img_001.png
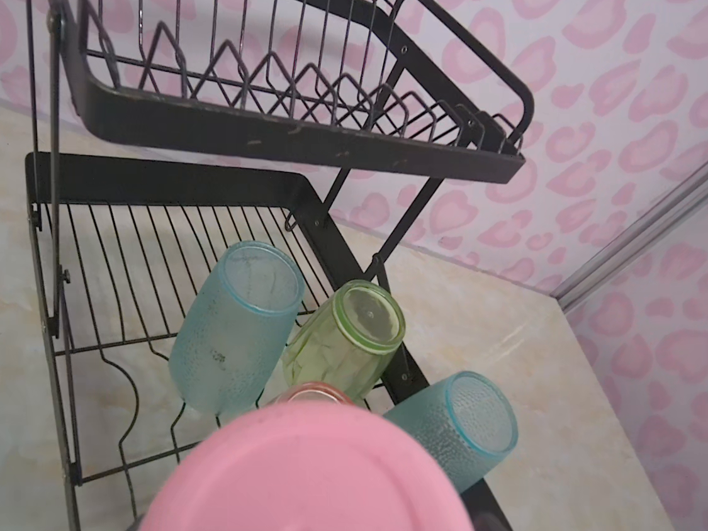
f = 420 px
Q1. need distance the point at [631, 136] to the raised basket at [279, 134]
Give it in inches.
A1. approx. 23.7 in

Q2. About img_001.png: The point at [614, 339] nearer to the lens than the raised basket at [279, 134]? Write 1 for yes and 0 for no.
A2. 0

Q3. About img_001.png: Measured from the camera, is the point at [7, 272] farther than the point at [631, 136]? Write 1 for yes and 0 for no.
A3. 0

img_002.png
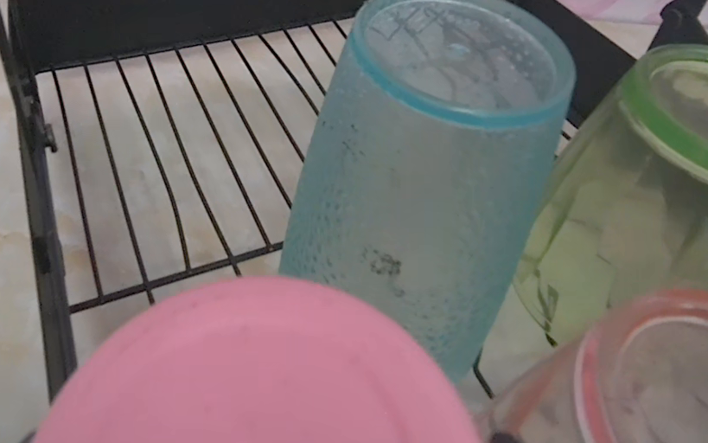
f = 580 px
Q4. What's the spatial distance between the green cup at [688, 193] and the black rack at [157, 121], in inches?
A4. approx. 9.4 in

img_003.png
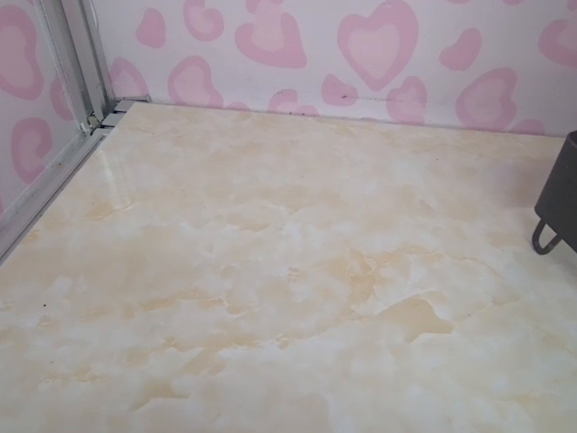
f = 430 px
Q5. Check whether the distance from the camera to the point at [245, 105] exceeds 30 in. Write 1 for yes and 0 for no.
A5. 0

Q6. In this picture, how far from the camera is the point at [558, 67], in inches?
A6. approx. 16.1 in

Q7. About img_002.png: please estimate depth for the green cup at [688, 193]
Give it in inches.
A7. approx. 7.4 in

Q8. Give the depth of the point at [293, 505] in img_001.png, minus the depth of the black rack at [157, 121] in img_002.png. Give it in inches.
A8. -9.3 in

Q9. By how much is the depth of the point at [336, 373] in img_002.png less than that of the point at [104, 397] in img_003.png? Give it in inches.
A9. 5.2 in

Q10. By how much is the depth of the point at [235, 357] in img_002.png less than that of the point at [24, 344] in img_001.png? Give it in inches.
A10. 8.5 in

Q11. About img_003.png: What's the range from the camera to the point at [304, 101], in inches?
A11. approx. 18.3 in

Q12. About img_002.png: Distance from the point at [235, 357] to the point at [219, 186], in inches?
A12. approx. 8.4 in

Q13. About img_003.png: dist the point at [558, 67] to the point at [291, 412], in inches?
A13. approx. 15.3 in

